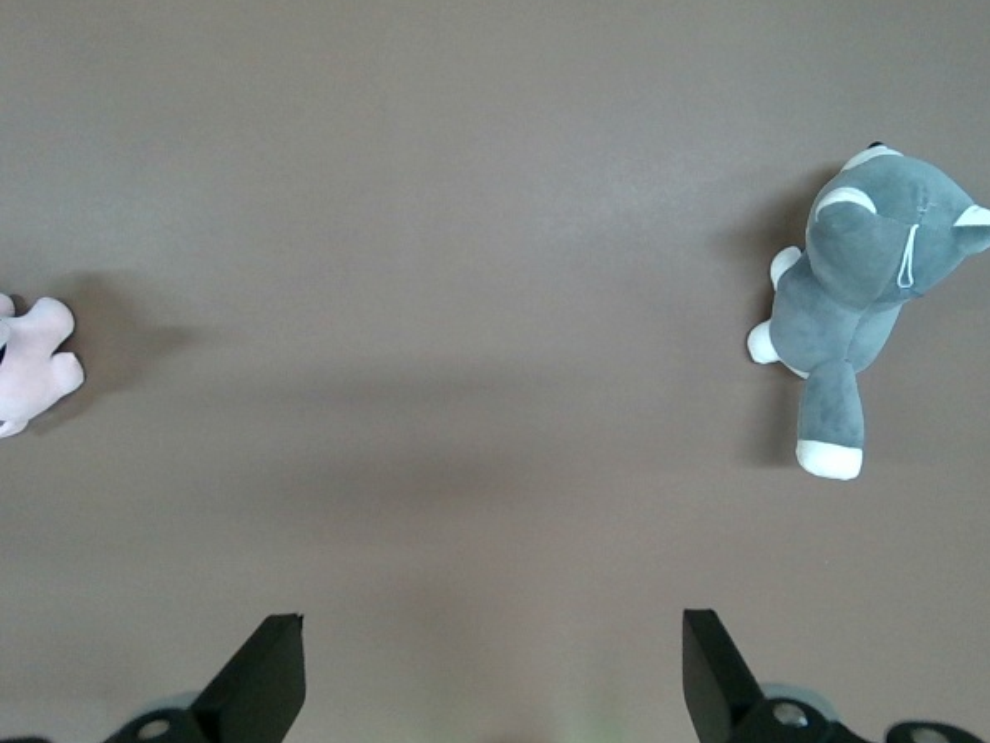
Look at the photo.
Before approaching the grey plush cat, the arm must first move 27.0 cm right and 14.1 cm up.
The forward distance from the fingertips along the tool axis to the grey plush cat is 31.3 cm.
